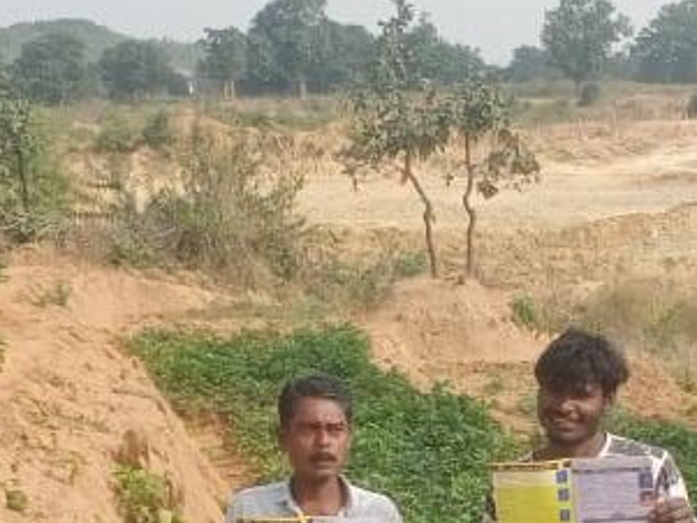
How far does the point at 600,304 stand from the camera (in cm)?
2218

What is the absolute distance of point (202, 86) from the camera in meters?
65.1

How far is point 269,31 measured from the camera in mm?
68569

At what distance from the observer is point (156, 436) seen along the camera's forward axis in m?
9.79

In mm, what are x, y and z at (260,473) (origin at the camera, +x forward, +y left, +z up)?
(11033, 612, -1488)

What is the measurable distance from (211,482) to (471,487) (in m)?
1.92

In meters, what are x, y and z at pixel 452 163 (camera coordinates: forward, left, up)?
(26.24, -1.74, 1.61)

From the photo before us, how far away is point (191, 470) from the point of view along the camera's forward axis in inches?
406

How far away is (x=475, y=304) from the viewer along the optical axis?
17512 mm

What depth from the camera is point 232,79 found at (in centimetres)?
6306

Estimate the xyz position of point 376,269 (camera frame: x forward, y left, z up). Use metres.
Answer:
(23.21, -0.42, -0.13)

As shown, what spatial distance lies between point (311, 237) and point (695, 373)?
25.5 feet

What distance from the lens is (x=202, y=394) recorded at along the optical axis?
12.7 meters

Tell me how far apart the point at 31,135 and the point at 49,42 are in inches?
1768

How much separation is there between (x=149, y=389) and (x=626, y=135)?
4080 centimetres

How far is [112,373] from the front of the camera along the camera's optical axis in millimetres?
10587
